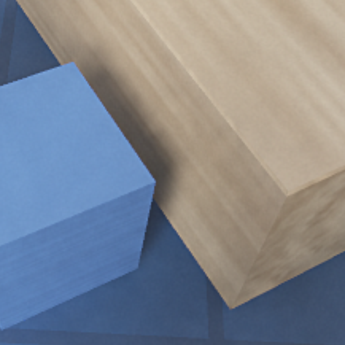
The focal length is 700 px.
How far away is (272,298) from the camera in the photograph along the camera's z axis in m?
0.159

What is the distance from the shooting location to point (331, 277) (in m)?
0.164

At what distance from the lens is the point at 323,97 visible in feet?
0.440

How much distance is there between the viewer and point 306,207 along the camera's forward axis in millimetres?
129

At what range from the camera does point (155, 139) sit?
6.18 inches
